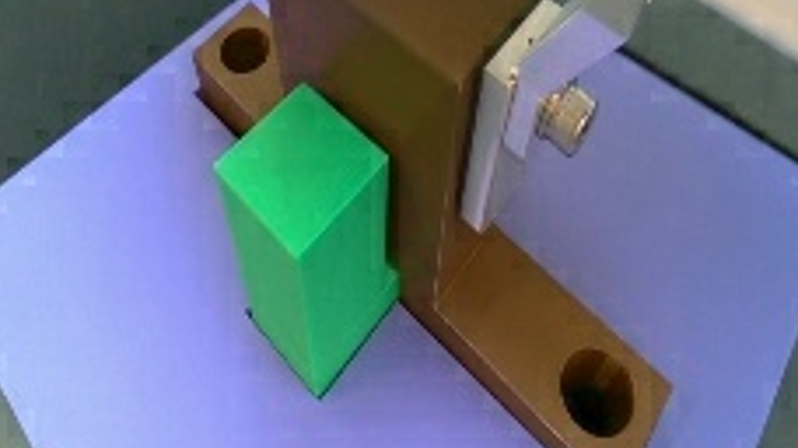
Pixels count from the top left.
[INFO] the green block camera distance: 0.12 m
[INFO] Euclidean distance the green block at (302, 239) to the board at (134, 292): 0.08 m
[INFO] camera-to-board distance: 0.18 m
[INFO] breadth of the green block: 0.06 m
